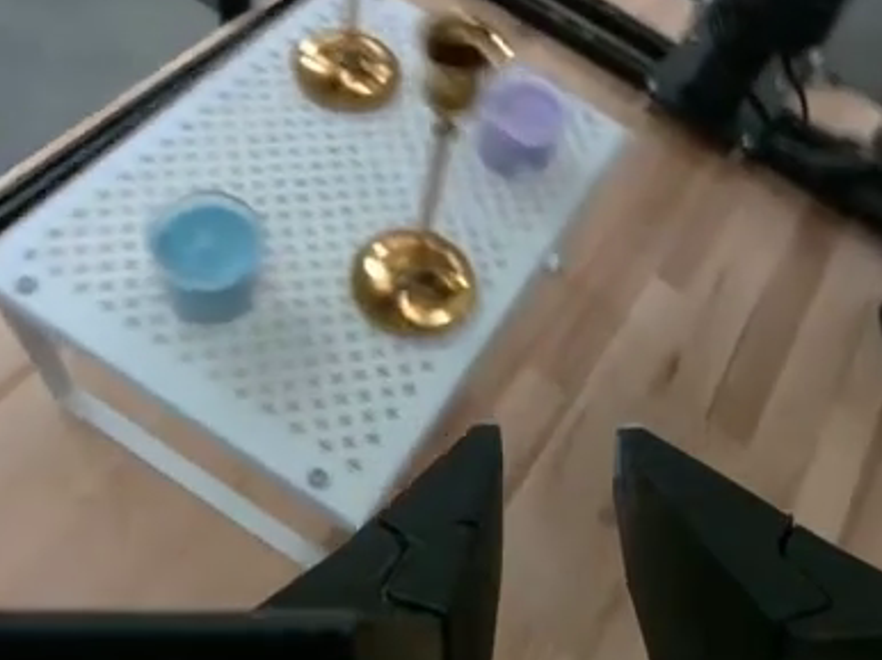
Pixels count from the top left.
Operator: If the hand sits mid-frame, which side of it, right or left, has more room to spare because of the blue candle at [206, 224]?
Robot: Right
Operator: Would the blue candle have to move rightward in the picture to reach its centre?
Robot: Yes
